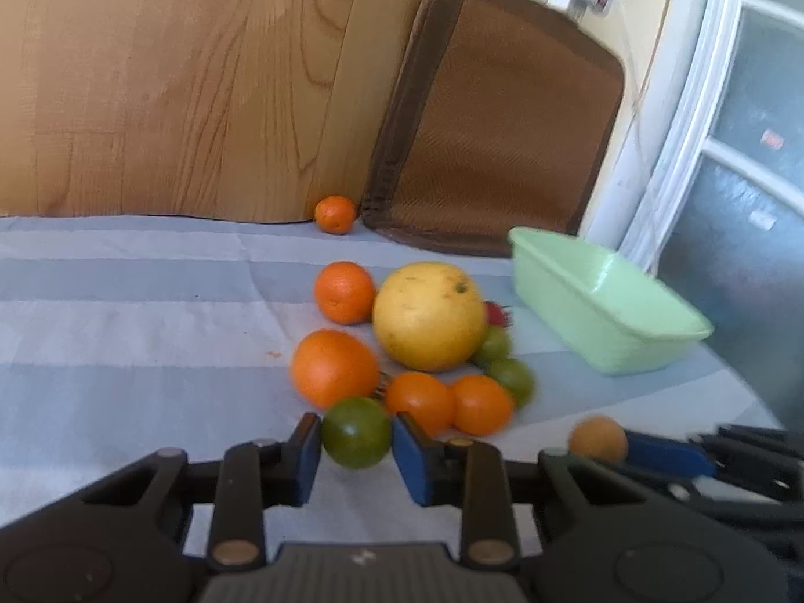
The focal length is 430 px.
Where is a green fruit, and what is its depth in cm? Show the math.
Location: (357, 425)
Opposite edges: (356, 396), (356, 468)
Span in pixels = 468 - 396 = 72 px
Actual span ≈ 2.5 cm
Depth = focal length × actual span / span in pixels = 430 × 2.5 / 72 = 14.9 cm
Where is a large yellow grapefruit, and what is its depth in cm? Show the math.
Location: (427, 314)
Opposite edges: (372, 316), (486, 316)
Span in pixels = 486 - 372 = 114 px
Actual span ≈ 6.3 cm
Depth = focal length × actual span / span in pixels = 430 × 6.3 / 114 = 23.8 cm
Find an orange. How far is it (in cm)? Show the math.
Location: (334, 367)
Opposite edges: (291, 379), (374, 353)
Span in pixels = √((374 - 291)² + (379 - 353)²) = 87 px
Actual span ≈ 3.9 cm
Depth = focal length × actual span / span in pixels = 430 × 3.9 / 87 = 19.3 cm
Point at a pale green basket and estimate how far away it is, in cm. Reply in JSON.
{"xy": [614, 314], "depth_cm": 26.1}
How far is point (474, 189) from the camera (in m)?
0.503
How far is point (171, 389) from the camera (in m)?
0.186
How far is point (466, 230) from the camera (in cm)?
51.0
